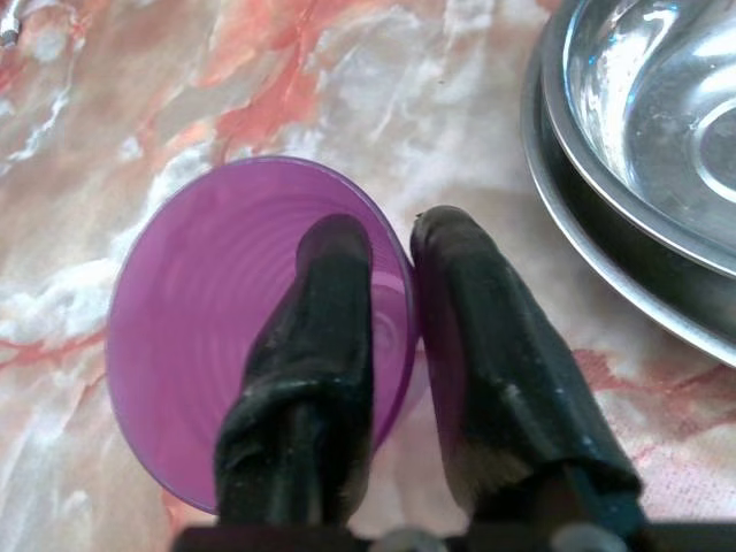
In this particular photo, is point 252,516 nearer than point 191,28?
Yes

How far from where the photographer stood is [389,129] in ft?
0.690

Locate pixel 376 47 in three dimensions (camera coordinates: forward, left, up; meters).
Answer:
(0.232, -0.005, 0.112)

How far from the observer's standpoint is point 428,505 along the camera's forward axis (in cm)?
14.7

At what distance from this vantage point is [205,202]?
0.446 feet

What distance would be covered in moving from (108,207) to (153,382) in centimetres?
18.8

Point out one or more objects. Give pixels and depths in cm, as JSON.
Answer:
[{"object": "purple cup", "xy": [207, 309], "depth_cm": 14.6}]

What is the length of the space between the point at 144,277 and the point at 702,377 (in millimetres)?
162

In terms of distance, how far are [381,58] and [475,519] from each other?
21.1 cm

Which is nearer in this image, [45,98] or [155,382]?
[155,382]

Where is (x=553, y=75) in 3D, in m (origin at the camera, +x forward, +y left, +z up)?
(0.128, -0.052, 0.054)

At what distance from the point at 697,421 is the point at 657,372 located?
0.015m

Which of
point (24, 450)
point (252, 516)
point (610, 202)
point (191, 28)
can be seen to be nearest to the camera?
point (252, 516)

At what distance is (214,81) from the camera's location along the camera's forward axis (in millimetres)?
274

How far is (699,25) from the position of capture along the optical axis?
149 millimetres

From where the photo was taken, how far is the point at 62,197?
0.985 ft

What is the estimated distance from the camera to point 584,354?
0.143 m

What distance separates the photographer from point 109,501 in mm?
191
